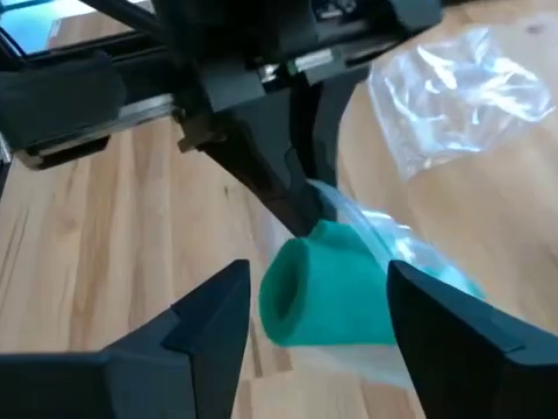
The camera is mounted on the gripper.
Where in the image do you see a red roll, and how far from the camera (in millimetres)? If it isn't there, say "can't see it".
can't see it
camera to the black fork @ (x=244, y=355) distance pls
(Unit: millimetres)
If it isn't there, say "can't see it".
can't see it
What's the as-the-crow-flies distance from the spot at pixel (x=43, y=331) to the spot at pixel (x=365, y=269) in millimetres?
approx. 295 mm
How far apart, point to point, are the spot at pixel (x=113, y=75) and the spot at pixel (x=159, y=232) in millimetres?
approx. 261 mm
